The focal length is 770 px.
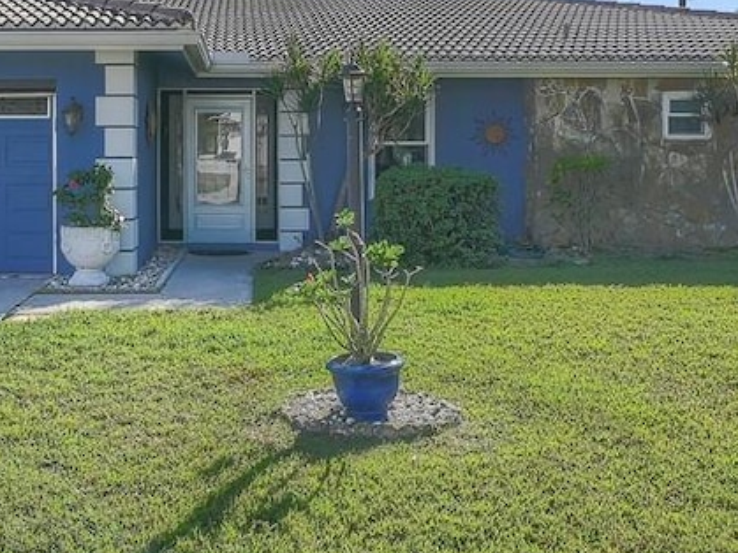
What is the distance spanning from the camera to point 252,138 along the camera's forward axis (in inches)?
456

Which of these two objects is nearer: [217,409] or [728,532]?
[728,532]

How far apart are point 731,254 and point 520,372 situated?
6975mm

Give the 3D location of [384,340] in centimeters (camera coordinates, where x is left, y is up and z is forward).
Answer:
(-8, -48, 648)

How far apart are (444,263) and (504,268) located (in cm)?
73

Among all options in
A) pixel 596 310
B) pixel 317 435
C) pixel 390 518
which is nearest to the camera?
pixel 390 518

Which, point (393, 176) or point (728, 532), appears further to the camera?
point (393, 176)

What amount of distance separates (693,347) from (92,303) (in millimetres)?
5397

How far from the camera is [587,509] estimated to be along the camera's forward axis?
12.6 ft

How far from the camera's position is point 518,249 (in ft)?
37.7

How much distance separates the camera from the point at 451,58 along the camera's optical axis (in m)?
11.1

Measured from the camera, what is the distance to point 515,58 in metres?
11.1

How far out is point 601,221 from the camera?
11.9 m

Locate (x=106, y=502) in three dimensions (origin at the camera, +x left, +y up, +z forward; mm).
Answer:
(1221, -1020, 3573)

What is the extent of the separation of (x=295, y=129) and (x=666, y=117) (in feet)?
17.9

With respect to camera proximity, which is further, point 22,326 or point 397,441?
point 22,326

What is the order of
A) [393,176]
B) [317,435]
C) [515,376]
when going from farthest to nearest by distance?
1. [393,176]
2. [515,376]
3. [317,435]

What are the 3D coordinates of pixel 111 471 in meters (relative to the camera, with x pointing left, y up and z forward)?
(1.31, -0.96, 3.90)

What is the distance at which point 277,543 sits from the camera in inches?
132

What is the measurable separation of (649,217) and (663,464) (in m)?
8.30

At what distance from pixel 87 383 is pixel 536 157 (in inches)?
328

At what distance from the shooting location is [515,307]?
7795 mm

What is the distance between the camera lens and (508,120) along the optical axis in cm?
1176
